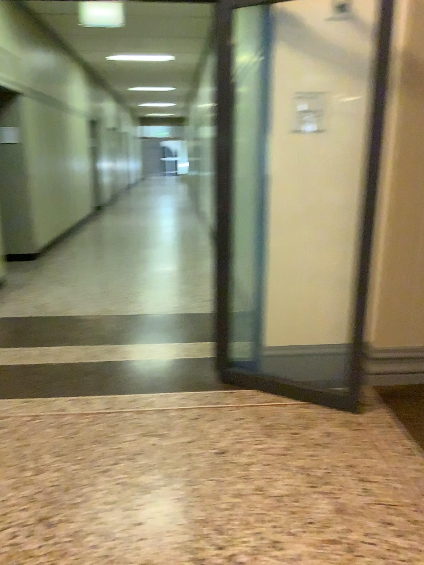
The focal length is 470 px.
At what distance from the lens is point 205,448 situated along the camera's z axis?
2.40m

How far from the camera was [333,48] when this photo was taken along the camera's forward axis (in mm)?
2711

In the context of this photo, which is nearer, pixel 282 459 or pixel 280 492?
pixel 280 492

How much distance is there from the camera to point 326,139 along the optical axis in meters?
2.84

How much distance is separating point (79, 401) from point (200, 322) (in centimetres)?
153

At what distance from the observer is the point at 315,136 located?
9.27ft

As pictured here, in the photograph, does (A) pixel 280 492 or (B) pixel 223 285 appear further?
(B) pixel 223 285

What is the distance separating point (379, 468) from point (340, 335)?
1.03 m

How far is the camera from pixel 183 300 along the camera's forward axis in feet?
15.5

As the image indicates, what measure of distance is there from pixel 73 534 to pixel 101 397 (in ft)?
3.56

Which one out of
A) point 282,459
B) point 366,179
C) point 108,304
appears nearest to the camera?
point 282,459

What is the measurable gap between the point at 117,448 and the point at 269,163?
1.82 m

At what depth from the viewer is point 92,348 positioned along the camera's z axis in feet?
11.8

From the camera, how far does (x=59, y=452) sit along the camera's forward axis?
7.74 feet

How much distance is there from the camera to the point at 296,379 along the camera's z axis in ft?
10.3

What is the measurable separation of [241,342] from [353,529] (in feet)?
4.63

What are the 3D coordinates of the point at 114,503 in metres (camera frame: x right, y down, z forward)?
(-0.41, 0.98, 2.02)

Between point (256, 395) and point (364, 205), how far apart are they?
1.33m

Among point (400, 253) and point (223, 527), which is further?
point (400, 253)

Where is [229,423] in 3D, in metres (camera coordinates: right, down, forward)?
(0.10, 0.82, 2.62)

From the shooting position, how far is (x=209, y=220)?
9.57ft

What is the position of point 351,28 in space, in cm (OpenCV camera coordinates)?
(80, -142, 270)

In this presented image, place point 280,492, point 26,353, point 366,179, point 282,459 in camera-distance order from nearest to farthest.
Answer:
1. point 280,492
2. point 282,459
3. point 366,179
4. point 26,353
